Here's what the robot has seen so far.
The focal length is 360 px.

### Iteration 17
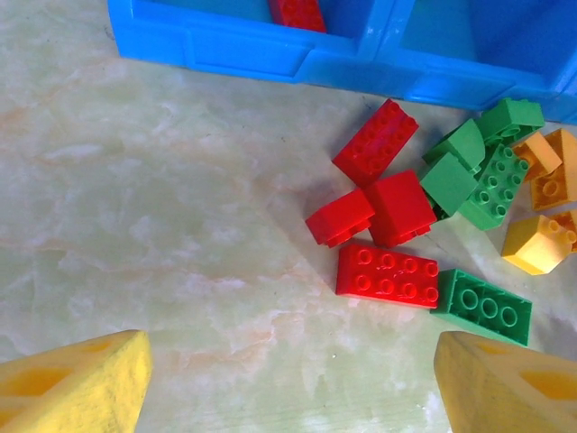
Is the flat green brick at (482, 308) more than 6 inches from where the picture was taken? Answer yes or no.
yes

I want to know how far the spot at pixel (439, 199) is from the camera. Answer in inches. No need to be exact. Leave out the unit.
9

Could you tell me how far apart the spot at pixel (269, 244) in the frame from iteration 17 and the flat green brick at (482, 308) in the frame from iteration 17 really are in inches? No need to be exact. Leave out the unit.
6

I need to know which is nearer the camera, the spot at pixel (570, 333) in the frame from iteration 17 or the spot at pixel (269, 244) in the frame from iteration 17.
spot at pixel (269, 244) in the frame from iteration 17


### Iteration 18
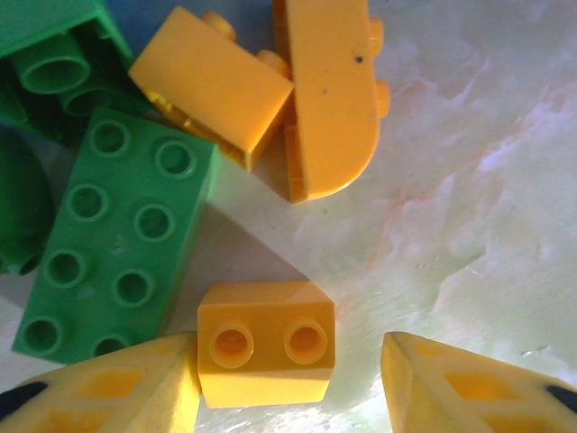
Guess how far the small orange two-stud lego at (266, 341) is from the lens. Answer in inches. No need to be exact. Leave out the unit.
3

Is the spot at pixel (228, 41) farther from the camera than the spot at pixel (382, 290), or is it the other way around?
spot at pixel (382, 290)

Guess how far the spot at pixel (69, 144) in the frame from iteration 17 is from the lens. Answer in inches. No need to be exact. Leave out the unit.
8

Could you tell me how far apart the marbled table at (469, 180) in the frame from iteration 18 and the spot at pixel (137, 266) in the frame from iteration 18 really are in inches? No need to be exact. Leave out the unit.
4

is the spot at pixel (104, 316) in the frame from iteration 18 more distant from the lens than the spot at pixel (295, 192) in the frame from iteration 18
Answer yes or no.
no

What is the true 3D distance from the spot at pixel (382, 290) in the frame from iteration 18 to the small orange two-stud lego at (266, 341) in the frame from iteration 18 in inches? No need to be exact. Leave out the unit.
2

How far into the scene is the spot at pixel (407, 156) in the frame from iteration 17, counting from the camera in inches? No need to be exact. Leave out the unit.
11

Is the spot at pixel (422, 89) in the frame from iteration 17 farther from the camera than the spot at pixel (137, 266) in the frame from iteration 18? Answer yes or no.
yes

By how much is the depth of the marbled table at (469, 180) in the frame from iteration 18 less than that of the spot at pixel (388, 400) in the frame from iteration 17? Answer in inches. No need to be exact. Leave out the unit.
4

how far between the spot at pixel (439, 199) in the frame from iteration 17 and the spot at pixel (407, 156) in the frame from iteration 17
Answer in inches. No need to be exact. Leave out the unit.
2

